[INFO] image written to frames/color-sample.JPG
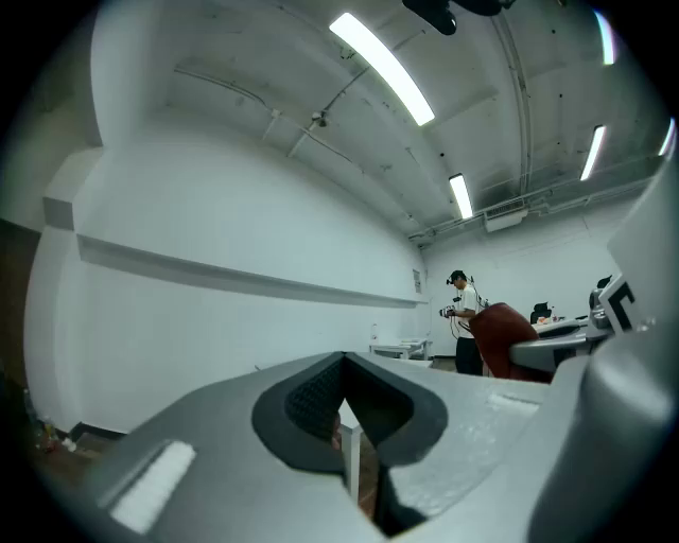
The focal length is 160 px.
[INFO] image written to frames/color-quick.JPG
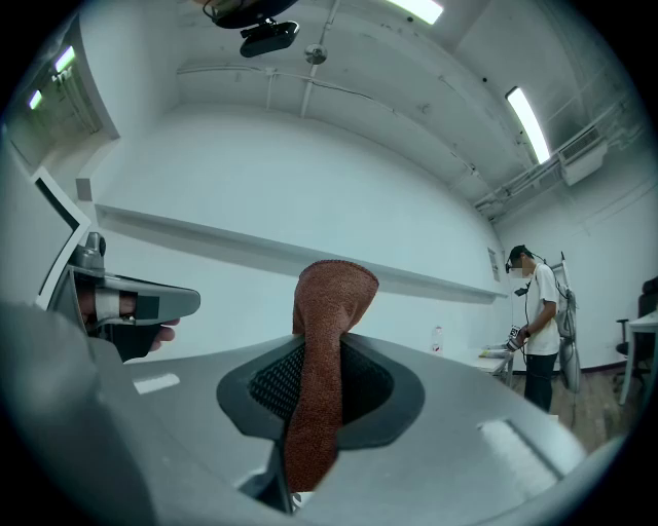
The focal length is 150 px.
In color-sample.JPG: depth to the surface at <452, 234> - 11.5ft.
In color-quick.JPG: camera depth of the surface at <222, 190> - 2.8ft.
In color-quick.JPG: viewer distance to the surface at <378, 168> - 4.6ft.
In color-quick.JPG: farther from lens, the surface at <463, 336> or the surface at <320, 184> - The surface at <463, 336>.
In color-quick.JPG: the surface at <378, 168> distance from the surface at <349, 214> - 2.5ft.
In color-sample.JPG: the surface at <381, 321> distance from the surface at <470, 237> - 10.1ft.
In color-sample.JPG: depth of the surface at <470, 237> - 10.5ft.
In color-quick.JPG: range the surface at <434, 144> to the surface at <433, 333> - 7.1ft.
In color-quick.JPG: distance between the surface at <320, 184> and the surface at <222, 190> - 2.3ft.
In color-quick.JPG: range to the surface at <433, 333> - 3.8ft.
